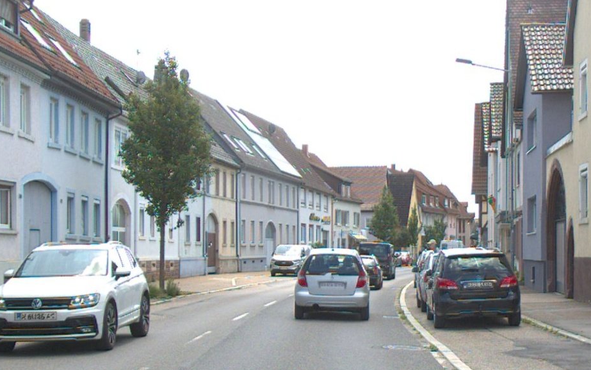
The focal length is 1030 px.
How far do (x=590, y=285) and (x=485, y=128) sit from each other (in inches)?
1413

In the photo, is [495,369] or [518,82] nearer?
[495,369]

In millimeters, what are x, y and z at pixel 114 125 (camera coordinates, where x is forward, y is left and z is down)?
(42449, 7309, -2279)

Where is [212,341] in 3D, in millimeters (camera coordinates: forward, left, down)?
(17349, 1391, 2506)

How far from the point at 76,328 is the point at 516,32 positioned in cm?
3162

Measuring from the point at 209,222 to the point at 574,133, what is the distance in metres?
36.7

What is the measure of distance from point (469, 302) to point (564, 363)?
6.42 m

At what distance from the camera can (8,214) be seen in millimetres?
31308

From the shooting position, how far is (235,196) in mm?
69255

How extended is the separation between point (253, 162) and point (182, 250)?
18.6 meters

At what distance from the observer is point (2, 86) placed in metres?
31.0

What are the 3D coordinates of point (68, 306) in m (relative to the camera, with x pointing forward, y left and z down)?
(16.14, 3.51, 1.79)

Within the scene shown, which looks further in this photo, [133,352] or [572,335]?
[572,335]

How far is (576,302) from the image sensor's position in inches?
1034

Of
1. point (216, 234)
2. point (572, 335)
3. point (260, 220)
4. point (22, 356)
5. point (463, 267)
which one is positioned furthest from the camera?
point (260, 220)

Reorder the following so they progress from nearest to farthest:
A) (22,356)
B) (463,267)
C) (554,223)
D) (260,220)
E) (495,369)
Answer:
(495,369) → (22,356) → (463,267) → (554,223) → (260,220)

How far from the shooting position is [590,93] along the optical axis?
2637cm

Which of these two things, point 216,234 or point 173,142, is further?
point 216,234

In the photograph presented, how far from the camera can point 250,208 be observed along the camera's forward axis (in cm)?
7327

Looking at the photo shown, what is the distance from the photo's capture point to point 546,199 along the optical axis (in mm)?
34292

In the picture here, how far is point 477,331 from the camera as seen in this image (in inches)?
772

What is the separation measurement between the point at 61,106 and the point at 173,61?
4.76m

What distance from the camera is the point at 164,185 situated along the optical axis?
3757 cm
